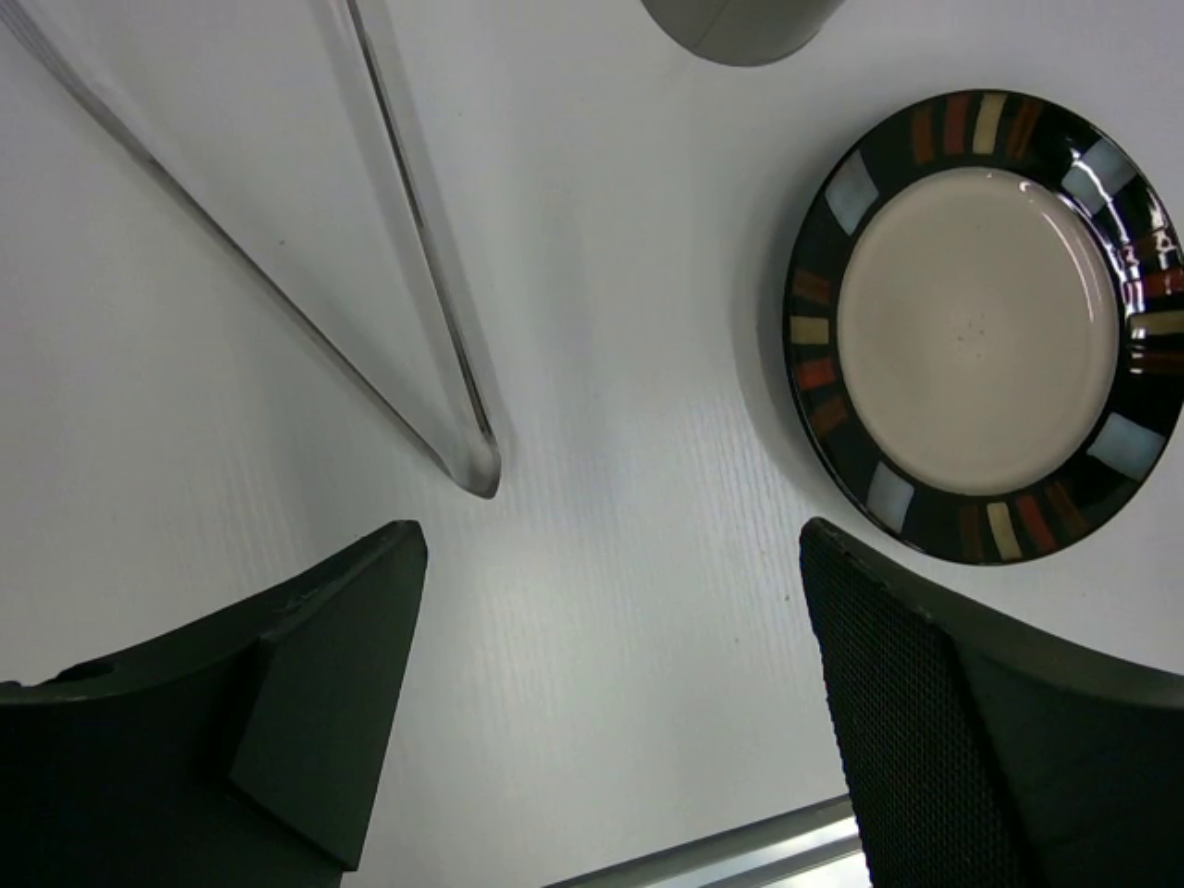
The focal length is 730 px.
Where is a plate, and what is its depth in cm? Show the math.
Pixel: (985, 285)
Endpoints: (984, 91), (984, 563)
Size in the image = 563 - 91 = 472 px
Physical size ≈ 22.0 cm
Depth = focal length · physical size / size in the image = 730 · 22.0 / 472 = 34.0 cm
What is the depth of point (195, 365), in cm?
28.9
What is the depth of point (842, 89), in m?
0.34
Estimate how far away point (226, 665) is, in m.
0.08
